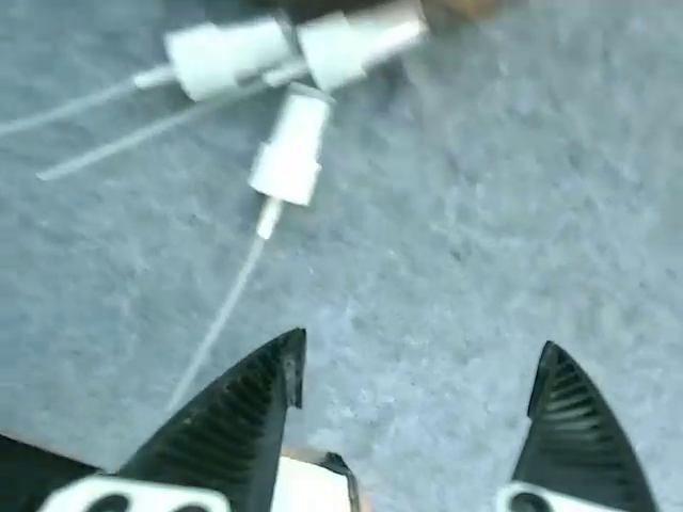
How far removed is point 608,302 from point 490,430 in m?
0.079

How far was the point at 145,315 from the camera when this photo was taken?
0.676ft

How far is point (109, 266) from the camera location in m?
0.199

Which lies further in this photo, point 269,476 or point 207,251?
point 207,251

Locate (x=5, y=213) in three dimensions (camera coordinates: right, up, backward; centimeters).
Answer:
(-13.9, 1.7, -19.2)

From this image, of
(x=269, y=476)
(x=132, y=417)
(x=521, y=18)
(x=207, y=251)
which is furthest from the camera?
(x=132, y=417)

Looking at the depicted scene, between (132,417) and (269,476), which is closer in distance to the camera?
(269,476)

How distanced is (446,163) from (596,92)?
0.200 feet

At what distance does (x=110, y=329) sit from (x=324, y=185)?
112mm

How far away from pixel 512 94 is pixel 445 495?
0.611 ft

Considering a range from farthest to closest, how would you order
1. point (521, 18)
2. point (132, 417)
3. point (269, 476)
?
1. point (132, 417)
2. point (521, 18)
3. point (269, 476)

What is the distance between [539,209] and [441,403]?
9.7 centimetres

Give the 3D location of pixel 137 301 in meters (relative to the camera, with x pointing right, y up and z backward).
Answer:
(-0.091, -0.019, -0.204)

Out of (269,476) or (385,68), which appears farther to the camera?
(385,68)

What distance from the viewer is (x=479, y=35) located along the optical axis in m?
0.177

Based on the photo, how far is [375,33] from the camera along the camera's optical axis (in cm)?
16.1

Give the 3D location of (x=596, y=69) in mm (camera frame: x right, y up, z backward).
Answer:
(91, 70, -181)

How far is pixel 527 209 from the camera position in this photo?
19.6cm

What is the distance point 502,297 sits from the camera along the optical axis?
0.677ft

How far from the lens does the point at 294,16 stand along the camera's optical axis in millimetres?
175

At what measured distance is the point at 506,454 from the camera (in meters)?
0.229

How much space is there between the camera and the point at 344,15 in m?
0.175
